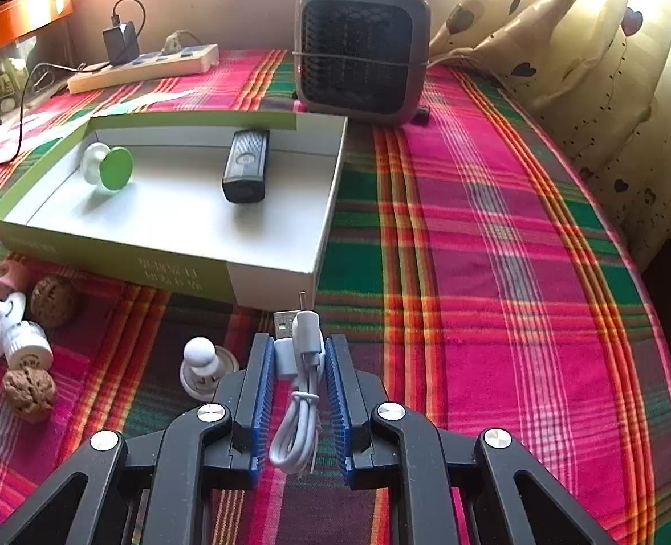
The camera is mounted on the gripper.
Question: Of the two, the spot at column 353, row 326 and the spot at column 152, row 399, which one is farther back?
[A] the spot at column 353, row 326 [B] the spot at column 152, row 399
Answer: A

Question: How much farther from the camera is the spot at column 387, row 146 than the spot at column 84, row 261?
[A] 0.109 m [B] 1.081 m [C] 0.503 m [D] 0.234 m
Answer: A

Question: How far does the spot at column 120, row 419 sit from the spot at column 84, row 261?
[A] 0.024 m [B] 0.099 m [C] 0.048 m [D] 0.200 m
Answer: B

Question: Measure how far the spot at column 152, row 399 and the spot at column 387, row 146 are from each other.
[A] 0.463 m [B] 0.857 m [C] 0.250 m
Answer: C

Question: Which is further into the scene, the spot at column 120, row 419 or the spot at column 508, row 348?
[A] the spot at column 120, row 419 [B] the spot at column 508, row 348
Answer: B

